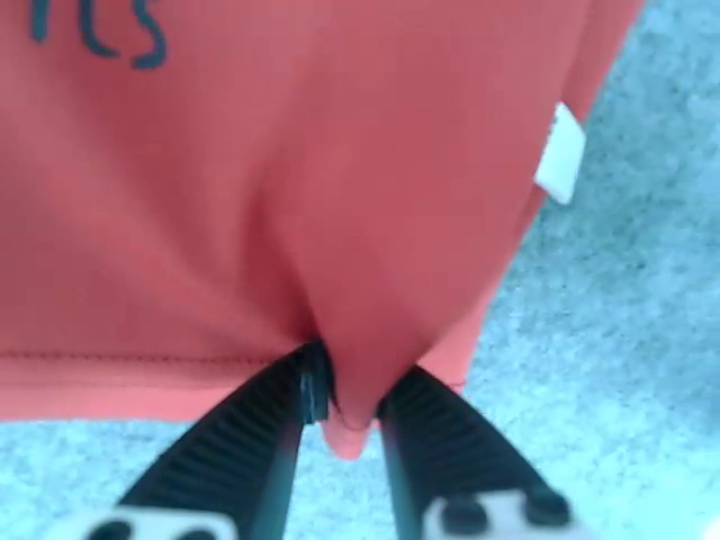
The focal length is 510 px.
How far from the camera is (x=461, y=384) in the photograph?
0.476ft

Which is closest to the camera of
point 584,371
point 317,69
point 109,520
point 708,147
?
point 109,520

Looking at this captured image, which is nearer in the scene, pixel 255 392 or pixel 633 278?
pixel 255 392

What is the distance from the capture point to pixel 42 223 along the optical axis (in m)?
0.098

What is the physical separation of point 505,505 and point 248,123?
8.2cm

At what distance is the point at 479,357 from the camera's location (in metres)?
0.143

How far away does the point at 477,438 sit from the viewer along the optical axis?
0.095 meters

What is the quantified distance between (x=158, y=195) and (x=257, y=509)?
0.063 m

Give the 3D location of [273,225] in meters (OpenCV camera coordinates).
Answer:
(-0.019, -0.010, 0.112)

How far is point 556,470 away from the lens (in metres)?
0.174

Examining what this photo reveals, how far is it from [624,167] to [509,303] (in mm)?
44

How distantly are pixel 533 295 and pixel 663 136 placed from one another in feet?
0.162

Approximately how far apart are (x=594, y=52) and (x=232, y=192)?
0.081 metres

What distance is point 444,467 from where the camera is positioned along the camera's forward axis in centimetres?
8.9

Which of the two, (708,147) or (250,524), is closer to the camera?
(250,524)

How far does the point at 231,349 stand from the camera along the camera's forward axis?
0.394 ft

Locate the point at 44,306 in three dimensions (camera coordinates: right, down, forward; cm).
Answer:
(-6.3, 0.7, 10.3)

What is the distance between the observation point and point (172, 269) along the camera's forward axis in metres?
0.109

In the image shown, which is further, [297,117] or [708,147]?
[708,147]

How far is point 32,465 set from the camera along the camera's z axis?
124 mm

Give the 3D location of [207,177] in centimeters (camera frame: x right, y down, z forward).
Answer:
(-3.1, -1.9, 10.4)

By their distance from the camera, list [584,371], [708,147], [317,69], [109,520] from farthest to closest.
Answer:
[584,371] > [708,147] > [317,69] > [109,520]

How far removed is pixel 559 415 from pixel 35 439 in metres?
0.147
